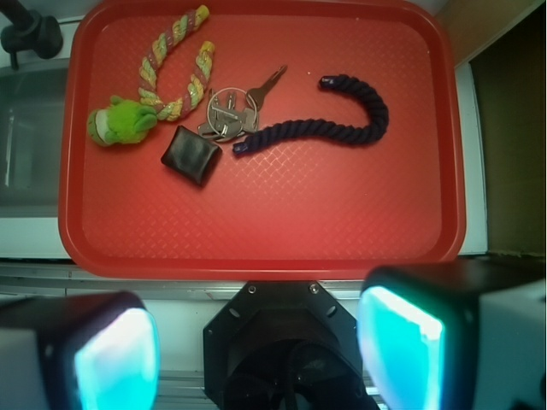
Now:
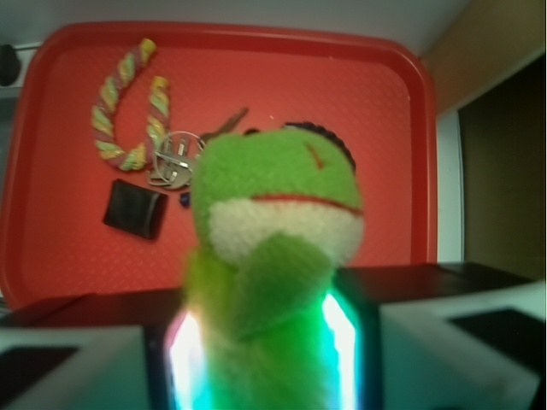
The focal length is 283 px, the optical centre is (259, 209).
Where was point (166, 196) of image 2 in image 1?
[219, 148]
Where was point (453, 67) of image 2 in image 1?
[466, 22]
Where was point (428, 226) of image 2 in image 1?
[455, 163]
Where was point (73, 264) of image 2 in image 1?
[135, 216]
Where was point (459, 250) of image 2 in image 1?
[481, 184]
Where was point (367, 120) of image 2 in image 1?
[394, 72]
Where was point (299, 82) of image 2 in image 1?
[331, 40]
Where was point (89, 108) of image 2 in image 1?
[138, 73]
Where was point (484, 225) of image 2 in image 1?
[502, 161]
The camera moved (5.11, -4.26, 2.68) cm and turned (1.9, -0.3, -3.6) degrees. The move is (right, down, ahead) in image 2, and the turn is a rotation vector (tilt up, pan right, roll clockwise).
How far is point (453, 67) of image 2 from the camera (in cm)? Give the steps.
Match in image 1: (466, 22)
Lens distortion: too large to triangulate
Depth by eye ≈ 24.8 cm
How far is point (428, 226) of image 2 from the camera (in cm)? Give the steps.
Match in image 1: (455, 163)
Lens distortion: too large to triangulate
Depth by eye ≈ 25.8 cm
